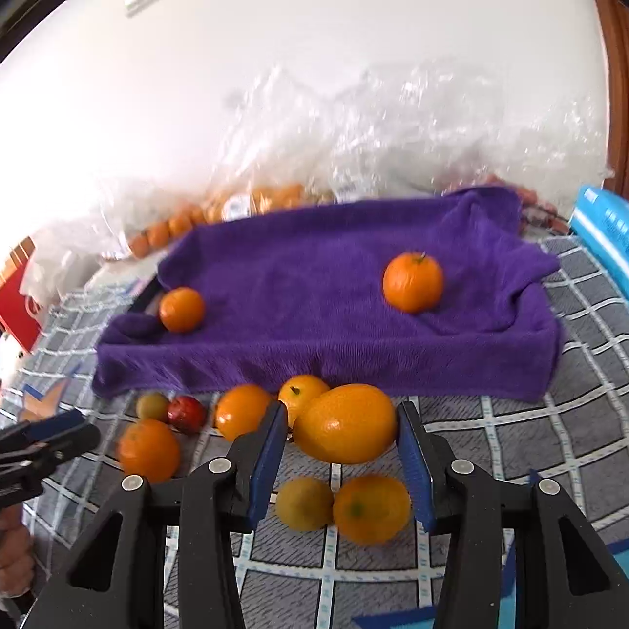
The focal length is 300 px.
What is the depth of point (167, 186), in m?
0.45
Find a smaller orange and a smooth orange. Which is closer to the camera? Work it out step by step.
Smaller orange: at (182, 307), depth ~ 22.0 cm
Smooth orange: at (350, 424), depth ~ 10.1 cm
Comparison: 10.1 < 22.0
Answer: smooth orange
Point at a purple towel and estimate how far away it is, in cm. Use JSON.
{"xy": [290, 287], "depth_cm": 25.4}
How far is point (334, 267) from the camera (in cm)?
26.4
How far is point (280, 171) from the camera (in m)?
0.36
